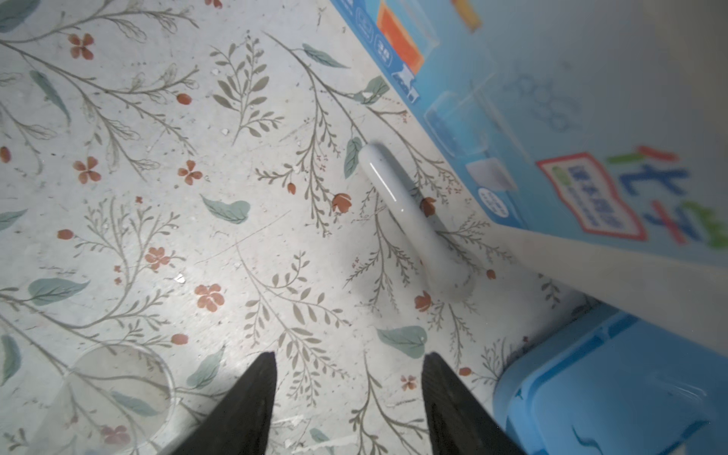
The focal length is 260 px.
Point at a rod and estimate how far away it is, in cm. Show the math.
Location: (410, 220)
Opposite edges: (359, 151), (463, 299)
Apparent size = √((463 − 359)² + (299 − 151)²) = 181 px
Actual size ≈ 9.5 cm
Distance = focal length × actual size / apparent size = 260 × 9.5 / 181 = 13.6 cm
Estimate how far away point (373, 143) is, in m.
0.15
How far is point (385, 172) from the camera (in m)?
0.14
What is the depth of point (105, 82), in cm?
14.0
